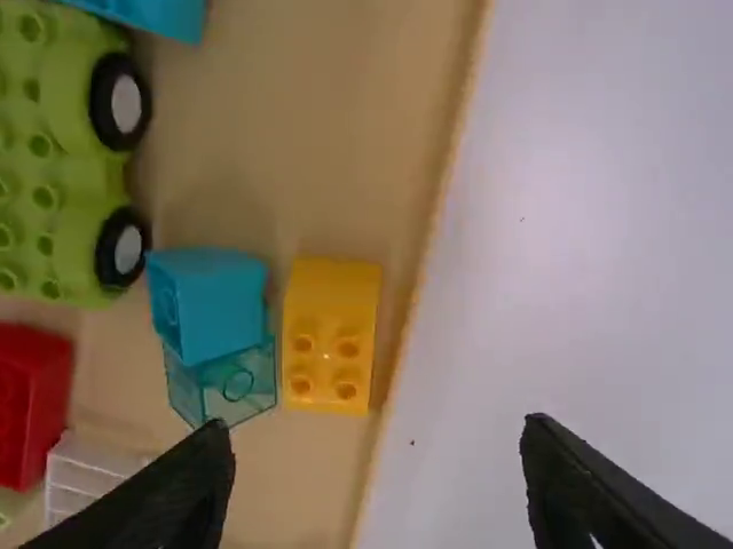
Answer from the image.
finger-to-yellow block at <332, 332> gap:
64 millimeters
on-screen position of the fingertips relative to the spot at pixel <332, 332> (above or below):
Below
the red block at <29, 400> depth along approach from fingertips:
65 millimeters
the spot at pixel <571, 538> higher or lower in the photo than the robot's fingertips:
Lower
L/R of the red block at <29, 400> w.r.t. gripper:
Left
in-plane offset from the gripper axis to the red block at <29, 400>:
137 millimeters left, then 47 millimeters down
